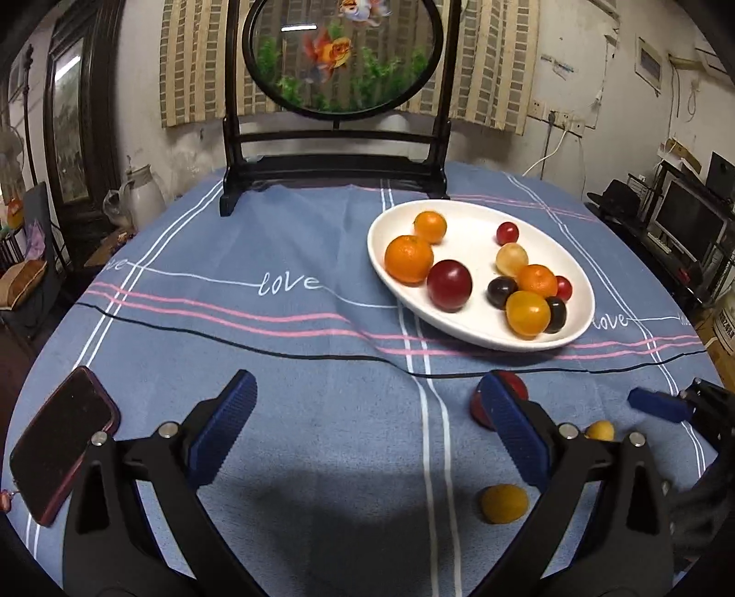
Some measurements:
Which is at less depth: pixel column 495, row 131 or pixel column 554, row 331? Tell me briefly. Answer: Pixel column 554, row 331 is nearer the lens.
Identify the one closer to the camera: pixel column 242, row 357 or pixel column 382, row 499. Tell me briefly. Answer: Pixel column 382, row 499 is closer to the camera.
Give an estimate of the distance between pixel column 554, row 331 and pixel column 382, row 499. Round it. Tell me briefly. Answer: roughly 8 inches
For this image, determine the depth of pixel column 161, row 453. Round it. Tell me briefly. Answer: Estimated at 2 inches.
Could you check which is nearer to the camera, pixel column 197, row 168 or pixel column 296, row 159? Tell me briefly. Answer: Pixel column 296, row 159, I think.
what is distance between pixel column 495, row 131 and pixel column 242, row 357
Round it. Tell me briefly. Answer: Straight line: 46 inches.
